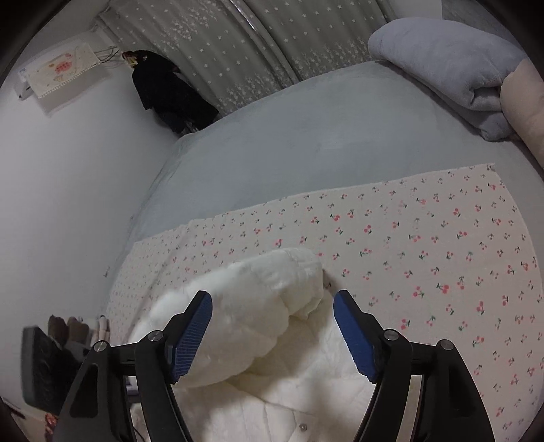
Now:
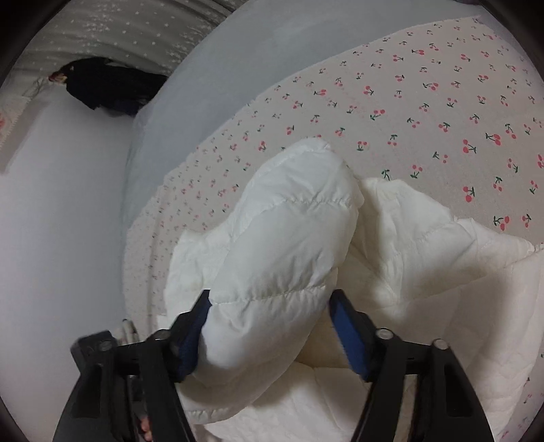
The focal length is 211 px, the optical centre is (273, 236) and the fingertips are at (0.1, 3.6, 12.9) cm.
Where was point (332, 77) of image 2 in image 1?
[348, 206]
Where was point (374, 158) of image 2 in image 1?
[349, 285]
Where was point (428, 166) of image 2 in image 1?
[382, 300]
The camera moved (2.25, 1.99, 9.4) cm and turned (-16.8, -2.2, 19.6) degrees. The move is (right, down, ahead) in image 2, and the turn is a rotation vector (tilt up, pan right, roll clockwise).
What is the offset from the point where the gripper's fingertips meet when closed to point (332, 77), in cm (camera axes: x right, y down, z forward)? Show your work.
Match in image 1: (348, 206)
Lens distortion: too large to triangulate
Depth ≈ 20.1 cm
Right of the camera ≈ 7.4 cm
Down from the camera ≈ -20.1 cm
From the fingertips = (right, down, depth) − fingertips = (7.4, -20.1, 20.1) − (0.1, 3.6, 12.9) = (7.3, -23.7, 7.2) cm
Between the fingers? no
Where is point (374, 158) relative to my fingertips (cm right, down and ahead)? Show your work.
Match in image 1: (349, 285)
Lens distortion: too large to triangulate
Depth ≈ 16.6 cm
Right of the camera ≈ 9.1 cm
Down from the camera ≈ -7.0 cm
From the fingertips = (right, down, depth) − fingertips = (9.1, -7.0, 16.6) − (0.1, 3.6, 12.9) = (9.0, -10.6, 3.7) cm
Between the fingers? no
